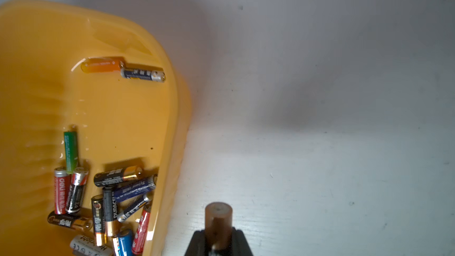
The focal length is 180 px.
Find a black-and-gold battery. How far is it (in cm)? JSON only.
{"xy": [98, 210], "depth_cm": 18.4}
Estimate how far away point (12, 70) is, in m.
0.148
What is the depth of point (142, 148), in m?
0.180
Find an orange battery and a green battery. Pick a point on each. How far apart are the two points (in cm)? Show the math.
Orange battery: at (107, 64), depth ≈ 17.1 cm
Green battery: at (70, 135), depth ≈ 18.6 cm
Difference in the image plane ≈ 8.0 cm
Depth difference = 18.6 - 17.1 = 1.5 cm
Total distance = √(difference in the image plane² + depth difference²) = √(8.0² + 1.5²) = 8.1 cm
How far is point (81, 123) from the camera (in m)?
0.189
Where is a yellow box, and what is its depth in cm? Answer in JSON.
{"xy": [34, 94], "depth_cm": 16.7}
